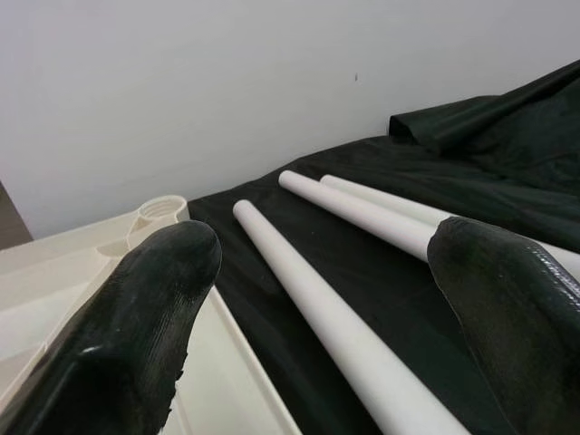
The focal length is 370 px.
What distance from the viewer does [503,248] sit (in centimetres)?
7.5

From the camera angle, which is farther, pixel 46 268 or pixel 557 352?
pixel 46 268

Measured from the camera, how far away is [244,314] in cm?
34.5

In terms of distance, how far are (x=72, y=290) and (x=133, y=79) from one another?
25.0 centimetres

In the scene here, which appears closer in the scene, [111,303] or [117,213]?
[111,303]

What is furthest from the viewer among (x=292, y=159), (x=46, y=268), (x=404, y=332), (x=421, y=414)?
(x=292, y=159)

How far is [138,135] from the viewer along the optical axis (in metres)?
0.46

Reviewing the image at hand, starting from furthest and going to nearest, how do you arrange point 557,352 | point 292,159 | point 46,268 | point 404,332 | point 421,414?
1. point 292,159
2. point 46,268
3. point 404,332
4. point 421,414
5. point 557,352

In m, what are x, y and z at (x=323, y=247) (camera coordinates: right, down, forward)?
(0.035, 0.036, 0.422)

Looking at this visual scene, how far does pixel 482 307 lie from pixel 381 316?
24.3 cm

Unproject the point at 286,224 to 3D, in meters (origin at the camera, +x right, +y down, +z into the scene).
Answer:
(-0.008, 0.010, 0.482)

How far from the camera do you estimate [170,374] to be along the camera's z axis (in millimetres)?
71

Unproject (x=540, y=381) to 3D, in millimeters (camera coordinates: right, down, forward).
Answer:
(42, 28, 62)

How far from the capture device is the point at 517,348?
0.07 m

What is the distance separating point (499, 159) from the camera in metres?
0.55

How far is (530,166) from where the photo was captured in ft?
1.71

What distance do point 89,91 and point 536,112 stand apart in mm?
621

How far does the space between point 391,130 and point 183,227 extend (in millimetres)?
668

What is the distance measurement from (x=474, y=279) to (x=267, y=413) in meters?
0.19

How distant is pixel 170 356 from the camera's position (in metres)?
0.07

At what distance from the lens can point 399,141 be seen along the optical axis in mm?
697

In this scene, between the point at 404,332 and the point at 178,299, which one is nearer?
the point at 178,299
